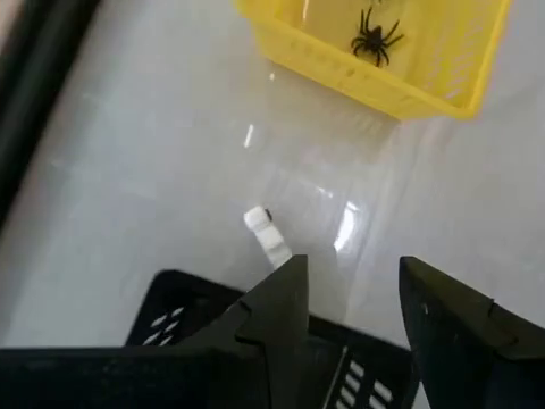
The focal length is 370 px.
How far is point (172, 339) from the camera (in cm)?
16.5
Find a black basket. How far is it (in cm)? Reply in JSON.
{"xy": [360, 375], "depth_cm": 17.7}
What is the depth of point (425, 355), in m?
0.086
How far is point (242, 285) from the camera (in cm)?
19.0
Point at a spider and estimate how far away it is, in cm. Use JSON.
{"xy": [370, 41], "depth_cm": 20.8}
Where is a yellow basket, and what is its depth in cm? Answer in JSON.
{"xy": [310, 22], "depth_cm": 20.1}
